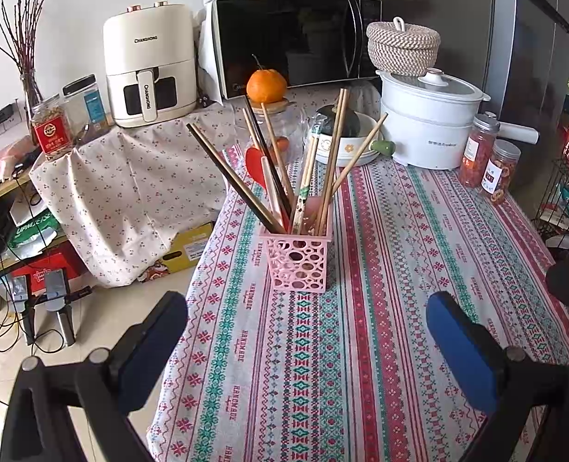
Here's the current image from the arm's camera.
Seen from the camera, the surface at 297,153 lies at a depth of 616 mm.
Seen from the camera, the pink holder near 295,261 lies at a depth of 321 mm.
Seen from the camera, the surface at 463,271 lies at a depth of 350 mm.
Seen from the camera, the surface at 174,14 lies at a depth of 469 mm.
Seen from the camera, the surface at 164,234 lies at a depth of 670 mm.
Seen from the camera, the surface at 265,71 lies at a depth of 490 mm.
